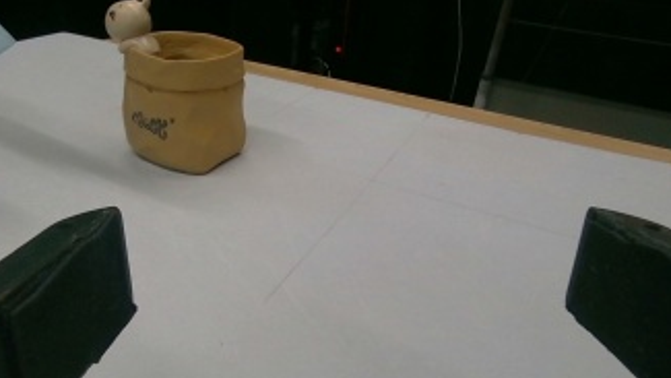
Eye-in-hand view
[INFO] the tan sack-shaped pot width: 7.9 centimeters
